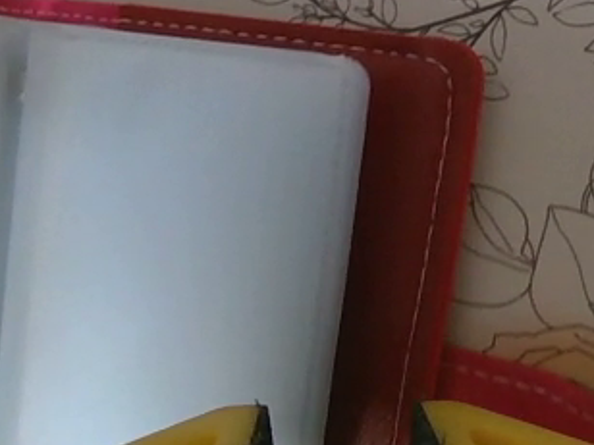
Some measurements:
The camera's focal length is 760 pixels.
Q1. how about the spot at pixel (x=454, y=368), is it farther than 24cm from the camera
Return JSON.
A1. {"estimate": false}

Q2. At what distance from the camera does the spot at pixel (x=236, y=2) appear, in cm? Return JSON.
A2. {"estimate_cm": 11.5}

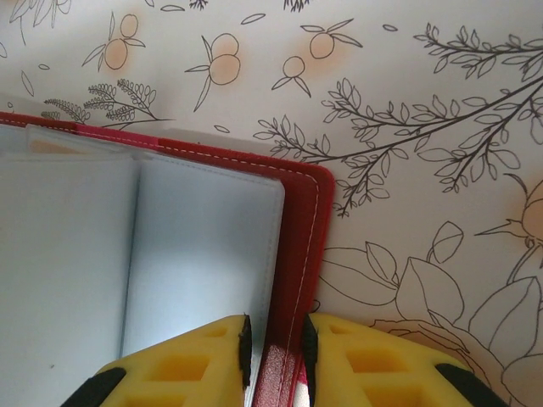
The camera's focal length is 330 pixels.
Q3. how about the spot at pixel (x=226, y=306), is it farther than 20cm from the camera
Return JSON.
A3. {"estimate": false}

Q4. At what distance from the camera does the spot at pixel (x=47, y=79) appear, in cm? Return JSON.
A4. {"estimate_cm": 13.6}

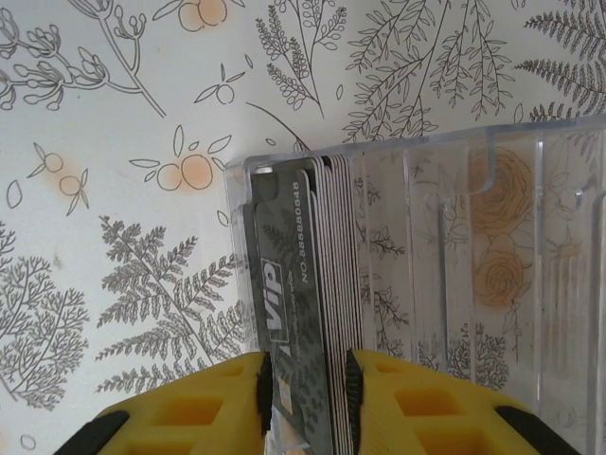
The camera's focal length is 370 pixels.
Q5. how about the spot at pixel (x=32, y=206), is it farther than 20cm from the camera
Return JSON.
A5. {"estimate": false}

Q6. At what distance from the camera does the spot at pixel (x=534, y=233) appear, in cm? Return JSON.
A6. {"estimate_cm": 17.5}

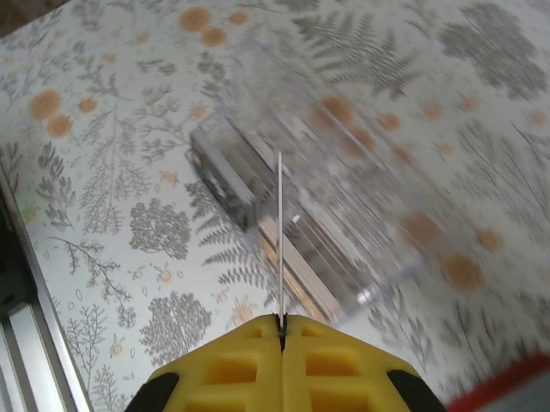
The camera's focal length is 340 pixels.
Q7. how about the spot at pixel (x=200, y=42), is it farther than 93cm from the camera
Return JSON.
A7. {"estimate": false}

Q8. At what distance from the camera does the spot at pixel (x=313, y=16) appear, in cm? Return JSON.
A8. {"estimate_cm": 38.6}

